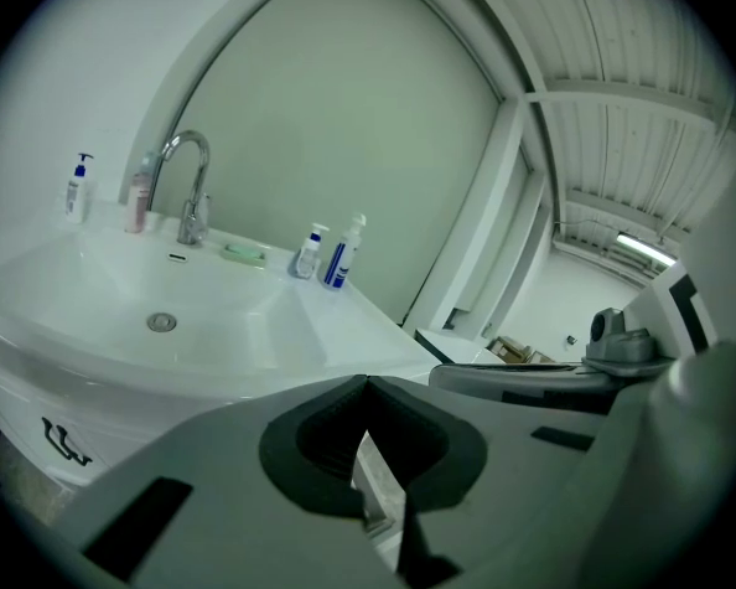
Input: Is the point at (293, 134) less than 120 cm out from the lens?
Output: Yes
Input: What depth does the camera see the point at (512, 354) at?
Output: 217.9 cm
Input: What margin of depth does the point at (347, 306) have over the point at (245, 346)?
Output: 12.6 cm
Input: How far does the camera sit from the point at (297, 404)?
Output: 6.4 cm
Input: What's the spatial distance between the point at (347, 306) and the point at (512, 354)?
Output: 278.4 cm
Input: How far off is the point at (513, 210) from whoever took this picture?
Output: 162.9 cm
